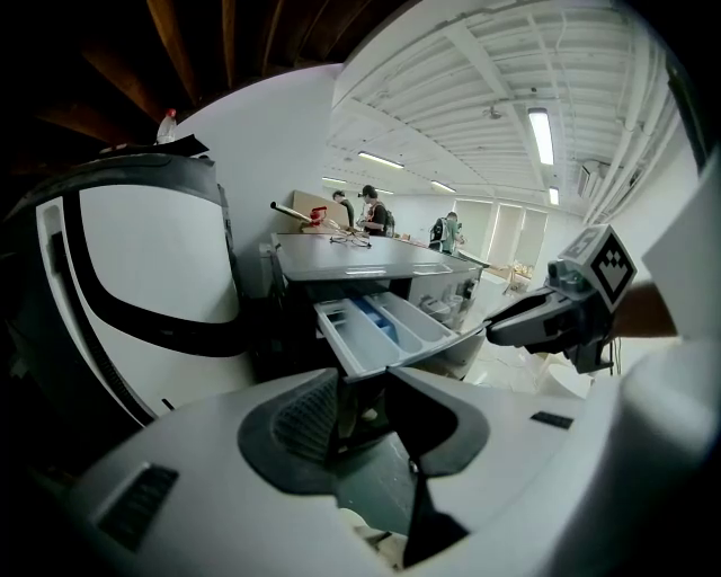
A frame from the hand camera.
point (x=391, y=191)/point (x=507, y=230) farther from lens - Point (x=391, y=191).
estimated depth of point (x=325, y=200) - 1.51 m.
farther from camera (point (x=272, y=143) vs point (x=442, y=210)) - Point (x=442, y=210).
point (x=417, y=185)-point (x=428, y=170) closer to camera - Point (x=428, y=170).
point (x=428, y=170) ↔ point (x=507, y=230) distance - 3.40 m.
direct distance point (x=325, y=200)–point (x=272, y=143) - 0.69 m.
